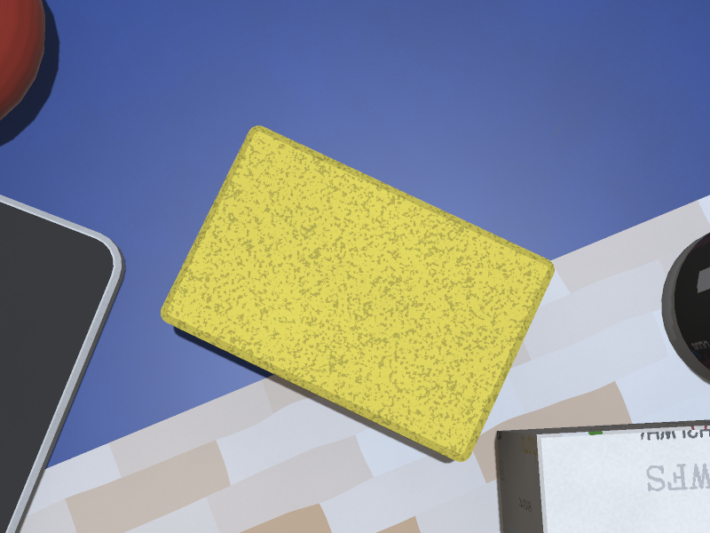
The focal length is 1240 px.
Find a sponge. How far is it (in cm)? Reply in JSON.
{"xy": [358, 292], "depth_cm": 31.5}
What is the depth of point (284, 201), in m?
0.32
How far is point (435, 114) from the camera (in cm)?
36.3
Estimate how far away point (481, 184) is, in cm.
36.0
